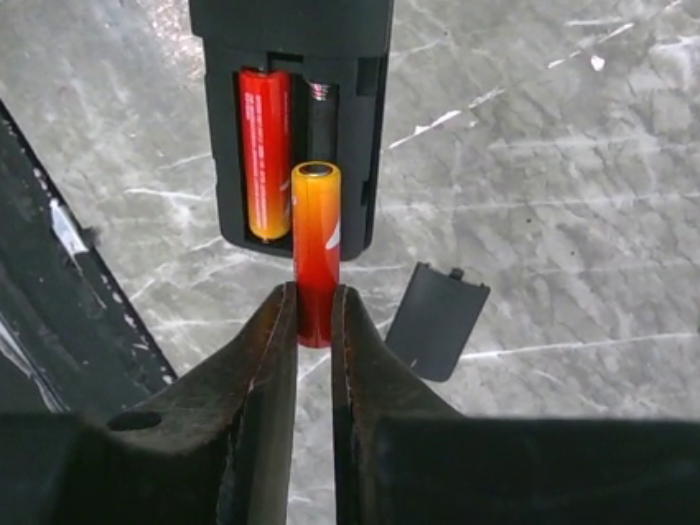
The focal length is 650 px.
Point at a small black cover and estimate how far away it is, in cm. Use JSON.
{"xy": [437, 318], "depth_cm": 32.6}
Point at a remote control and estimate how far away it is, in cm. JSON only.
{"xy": [289, 10], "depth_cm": 11.6}
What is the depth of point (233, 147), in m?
0.14
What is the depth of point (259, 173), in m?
0.14
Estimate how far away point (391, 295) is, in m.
0.33
